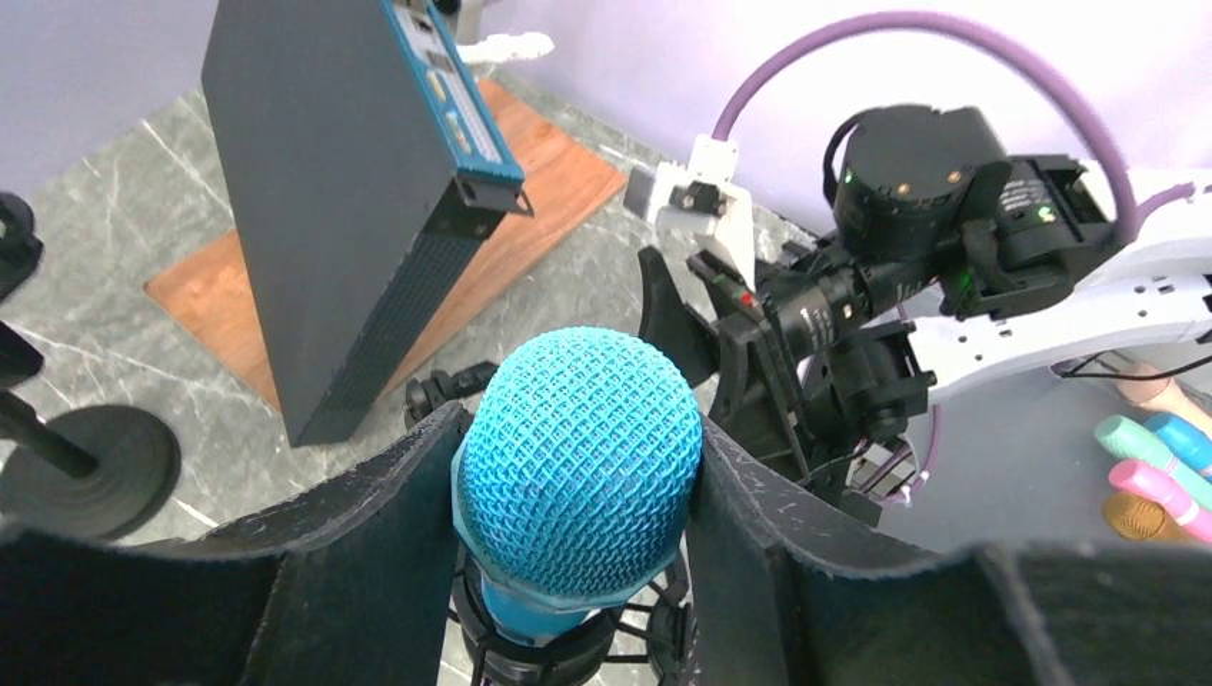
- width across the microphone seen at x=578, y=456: 5.2 centimetres.
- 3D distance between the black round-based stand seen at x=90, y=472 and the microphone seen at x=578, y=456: 50.0 centimetres.
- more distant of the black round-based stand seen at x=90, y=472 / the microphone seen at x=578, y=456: The black round-based stand.
